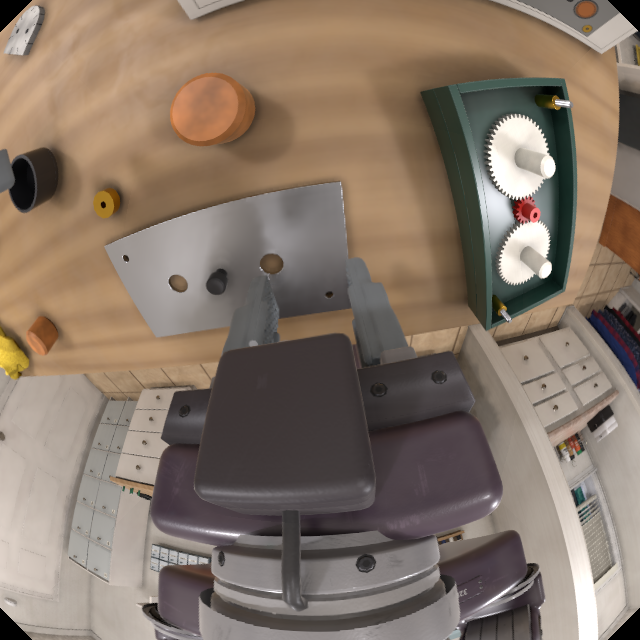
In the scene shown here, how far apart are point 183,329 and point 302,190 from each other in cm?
19.4

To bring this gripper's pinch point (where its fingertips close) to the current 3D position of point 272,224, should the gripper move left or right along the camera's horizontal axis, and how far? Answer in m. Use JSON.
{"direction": "left", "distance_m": 0.032}

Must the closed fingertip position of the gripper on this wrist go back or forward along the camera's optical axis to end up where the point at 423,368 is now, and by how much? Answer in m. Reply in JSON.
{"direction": "back", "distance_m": 0.087}

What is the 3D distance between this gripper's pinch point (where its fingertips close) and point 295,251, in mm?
69

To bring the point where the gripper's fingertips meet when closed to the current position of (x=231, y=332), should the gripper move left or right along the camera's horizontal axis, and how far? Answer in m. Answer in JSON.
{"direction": "left", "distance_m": 0.035}

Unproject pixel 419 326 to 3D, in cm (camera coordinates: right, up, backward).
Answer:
(11.7, -0.8, -28.9)

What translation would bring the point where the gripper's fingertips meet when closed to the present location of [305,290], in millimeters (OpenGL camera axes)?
(-8, 7, -83)

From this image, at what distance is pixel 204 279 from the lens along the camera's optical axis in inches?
8.78

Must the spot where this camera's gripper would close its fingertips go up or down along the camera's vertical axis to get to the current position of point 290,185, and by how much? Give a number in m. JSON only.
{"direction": "up", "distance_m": 0.083}

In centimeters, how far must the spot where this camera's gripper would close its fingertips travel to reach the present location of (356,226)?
8.5

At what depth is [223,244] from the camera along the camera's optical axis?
203mm

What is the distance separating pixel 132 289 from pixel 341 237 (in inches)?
8.54

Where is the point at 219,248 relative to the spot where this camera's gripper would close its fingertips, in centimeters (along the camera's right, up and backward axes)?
(-8.0, 4.0, -4.8)

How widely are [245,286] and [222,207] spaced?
77 mm

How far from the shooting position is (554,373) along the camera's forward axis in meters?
1.196

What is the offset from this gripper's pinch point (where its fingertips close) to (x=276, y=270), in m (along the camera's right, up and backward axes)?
(-0.033, 0.024, -0.073)

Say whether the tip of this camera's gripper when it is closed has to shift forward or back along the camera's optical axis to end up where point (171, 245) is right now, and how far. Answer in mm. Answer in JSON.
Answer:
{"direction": "forward", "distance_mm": 40}

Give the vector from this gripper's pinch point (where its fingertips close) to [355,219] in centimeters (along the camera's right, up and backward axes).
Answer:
(3.5, 6.2, -4.6)

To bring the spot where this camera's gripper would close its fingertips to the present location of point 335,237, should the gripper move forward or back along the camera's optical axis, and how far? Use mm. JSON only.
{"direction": "forward", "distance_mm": 51}

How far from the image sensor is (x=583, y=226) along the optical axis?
197 mm
